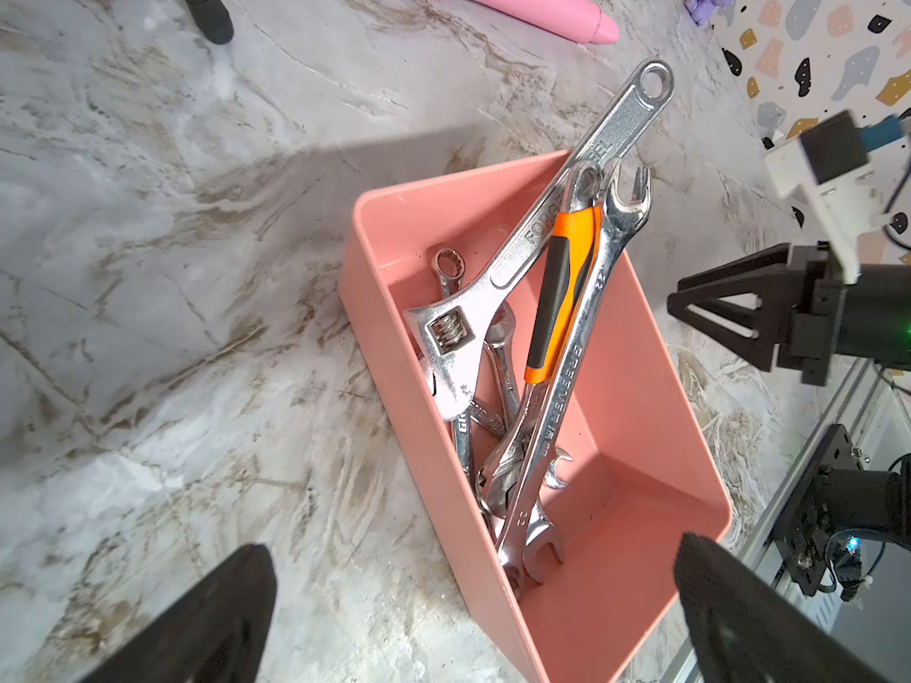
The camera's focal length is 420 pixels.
**Question:** Report fingertip-to-long adjustable wrench near (447, 325) range.
**Answer:** 152 millimeters.

**Question:** Please report the left/right offset of the salmon-pink storage box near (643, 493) from the gripper.
**Answer:** 118 millimeters to the right.

**Question:** What's the remaining forward stroke to the salmon-pink storage box?
**Answer:** 153 millimeters.

